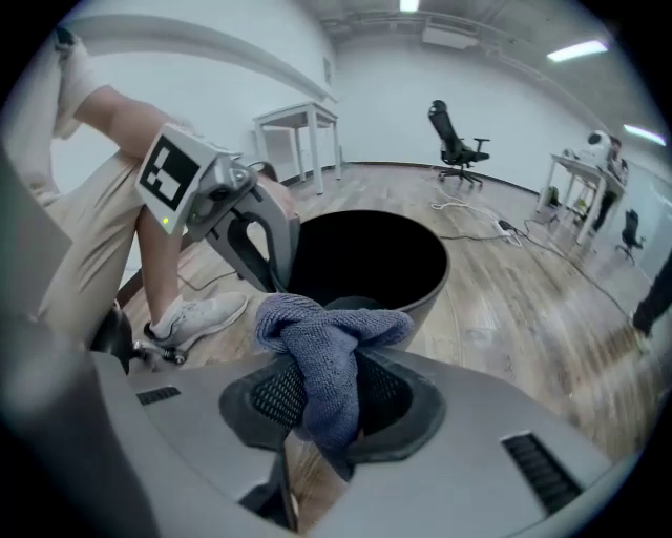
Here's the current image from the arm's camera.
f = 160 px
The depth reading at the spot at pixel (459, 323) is 13 in.
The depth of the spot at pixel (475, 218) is 32 in.
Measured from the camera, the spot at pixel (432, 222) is 30 in away.
